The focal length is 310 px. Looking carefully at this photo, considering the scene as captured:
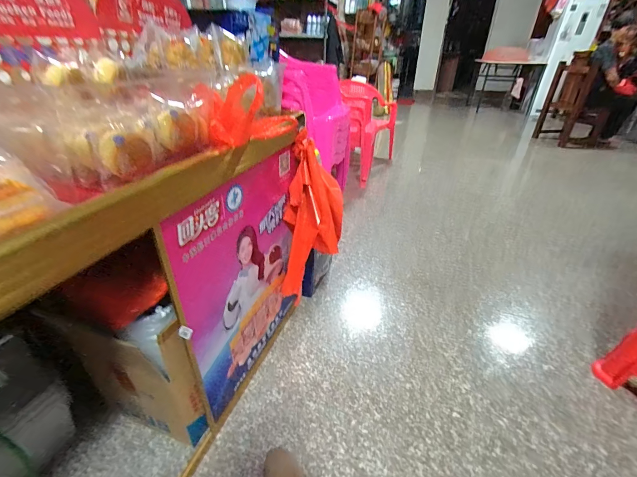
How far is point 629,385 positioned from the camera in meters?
0.938

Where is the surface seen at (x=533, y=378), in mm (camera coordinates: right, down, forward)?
(665, 434, 961)

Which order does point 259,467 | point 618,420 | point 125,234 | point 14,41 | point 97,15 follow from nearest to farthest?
point 125,234
point 14,41
point 97,15
point 259,467
point 618,420

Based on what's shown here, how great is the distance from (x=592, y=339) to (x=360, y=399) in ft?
2.855

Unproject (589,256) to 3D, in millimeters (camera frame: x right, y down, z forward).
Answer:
(1263, 84, 1449)

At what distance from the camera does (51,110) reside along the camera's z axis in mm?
483

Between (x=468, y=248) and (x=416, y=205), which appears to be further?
(x=416, y=205)

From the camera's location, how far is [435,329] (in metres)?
1.116

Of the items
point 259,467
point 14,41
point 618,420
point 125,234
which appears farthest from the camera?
point 618,420

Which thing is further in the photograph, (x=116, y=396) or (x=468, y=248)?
(x=468, y=248)

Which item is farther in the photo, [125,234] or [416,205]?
[416,205]

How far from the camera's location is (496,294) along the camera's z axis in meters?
1.263

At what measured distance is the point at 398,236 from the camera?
1.637m

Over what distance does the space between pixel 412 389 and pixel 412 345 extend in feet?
0.536

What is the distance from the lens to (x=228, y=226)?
674 millimetres

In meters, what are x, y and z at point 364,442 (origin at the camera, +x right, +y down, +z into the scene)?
(0.117, 0.523, 0.795)

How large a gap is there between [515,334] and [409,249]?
0.579 m

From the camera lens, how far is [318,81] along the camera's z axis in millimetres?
1686

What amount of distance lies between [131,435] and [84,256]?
2.172 feet

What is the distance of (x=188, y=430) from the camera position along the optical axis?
74.7 centimetres

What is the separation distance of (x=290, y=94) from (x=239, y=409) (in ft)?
3.935

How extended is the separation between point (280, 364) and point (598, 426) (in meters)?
0.888

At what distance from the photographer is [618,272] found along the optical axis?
1.361 metres
